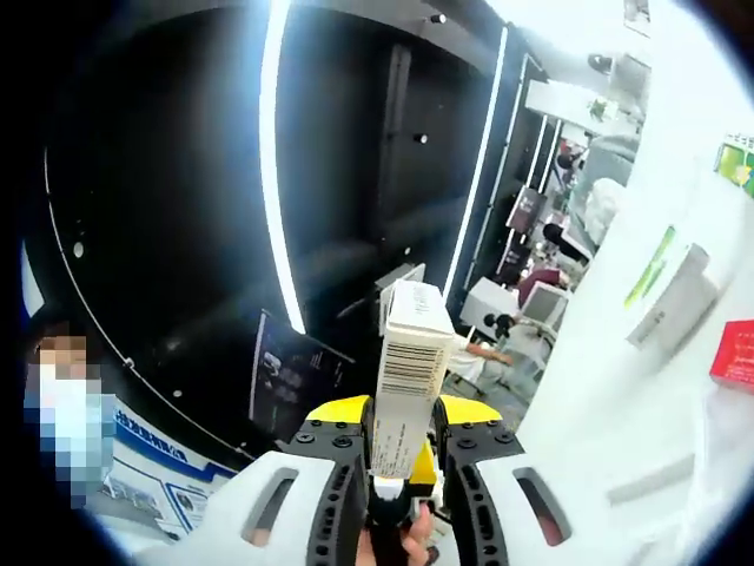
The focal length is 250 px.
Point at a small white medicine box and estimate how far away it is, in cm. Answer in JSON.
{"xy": [409, 354], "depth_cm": 9.5}
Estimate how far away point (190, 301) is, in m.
1.644
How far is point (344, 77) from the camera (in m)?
1.724
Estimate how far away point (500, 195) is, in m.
4.812
